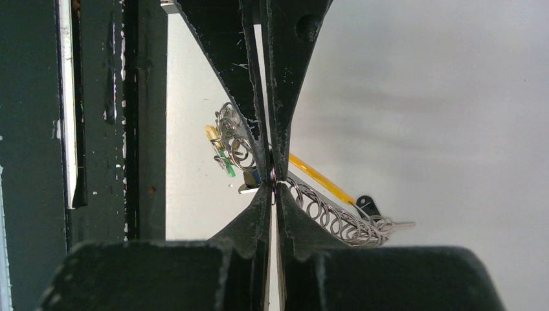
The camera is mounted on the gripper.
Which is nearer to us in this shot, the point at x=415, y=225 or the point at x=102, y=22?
The point at x=102, y=22.
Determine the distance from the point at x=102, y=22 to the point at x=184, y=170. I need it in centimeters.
17 cm.
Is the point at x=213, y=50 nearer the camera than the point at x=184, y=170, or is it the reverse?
The point at x=213, y=50.
